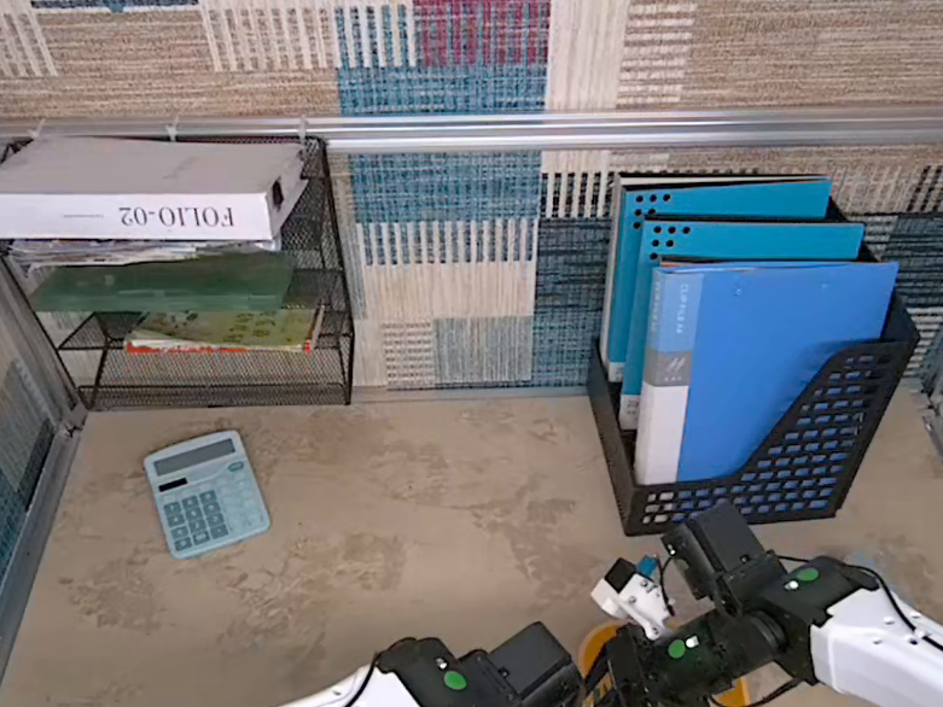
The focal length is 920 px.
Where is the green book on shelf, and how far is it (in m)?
(239, 281), 1.032 m
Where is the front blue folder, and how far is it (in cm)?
(732, 350), 94.0 cm
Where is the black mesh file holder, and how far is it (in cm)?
(797, 460), 100.8 cm
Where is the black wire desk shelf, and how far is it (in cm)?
(141, 262), 82.0 cm
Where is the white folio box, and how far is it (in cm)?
(250, 187), 78.7 cm
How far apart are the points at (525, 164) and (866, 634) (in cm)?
65.8
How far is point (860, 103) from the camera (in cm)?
96.2
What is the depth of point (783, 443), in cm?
98.7
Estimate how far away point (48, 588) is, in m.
1.053
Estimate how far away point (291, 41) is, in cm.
89.4
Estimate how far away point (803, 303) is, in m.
0.929
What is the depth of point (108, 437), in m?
1.216
